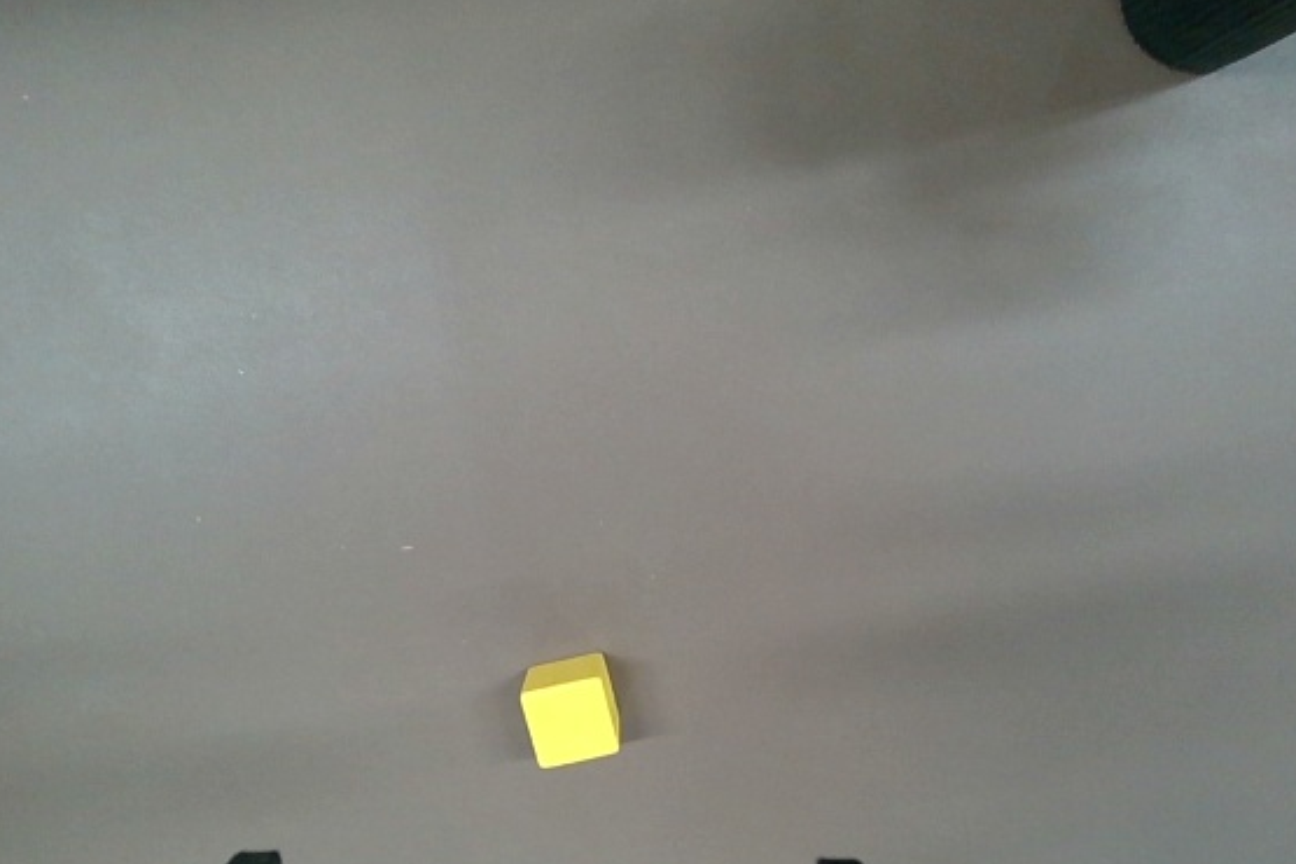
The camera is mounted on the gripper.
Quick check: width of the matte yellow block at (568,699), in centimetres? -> It's about 5.5 cm across.
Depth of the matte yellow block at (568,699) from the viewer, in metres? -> I'd say 0.527 m.
